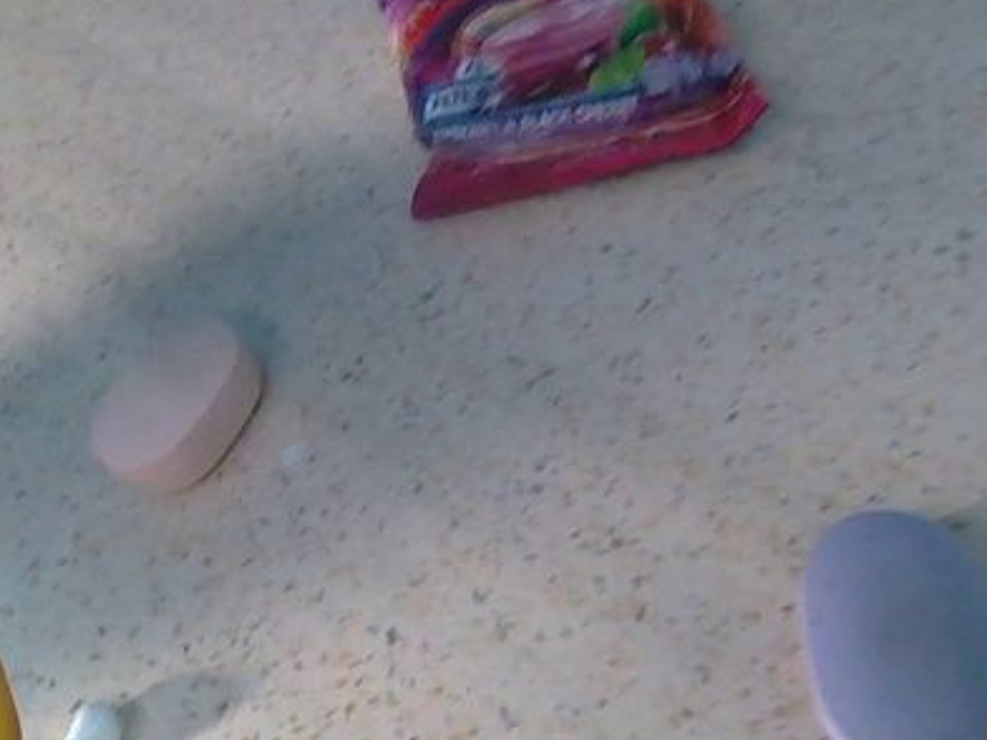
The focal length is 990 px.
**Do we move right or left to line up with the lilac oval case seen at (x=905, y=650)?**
right

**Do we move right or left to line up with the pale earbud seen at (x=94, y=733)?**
left

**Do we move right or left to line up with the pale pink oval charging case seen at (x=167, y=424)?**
left

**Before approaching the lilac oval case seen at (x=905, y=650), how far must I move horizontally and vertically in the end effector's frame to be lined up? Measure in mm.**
right by 89 mm, then down by 83 mm

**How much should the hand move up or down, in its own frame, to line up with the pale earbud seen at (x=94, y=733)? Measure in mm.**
down by 144 mm

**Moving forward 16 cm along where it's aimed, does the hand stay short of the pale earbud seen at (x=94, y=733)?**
no

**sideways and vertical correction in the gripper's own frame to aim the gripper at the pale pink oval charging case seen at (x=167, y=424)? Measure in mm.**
left by 102 mm, then down by 89 mm

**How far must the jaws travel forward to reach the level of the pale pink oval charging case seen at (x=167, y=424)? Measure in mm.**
196 mm

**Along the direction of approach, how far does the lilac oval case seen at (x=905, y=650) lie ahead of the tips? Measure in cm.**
9.2 cm

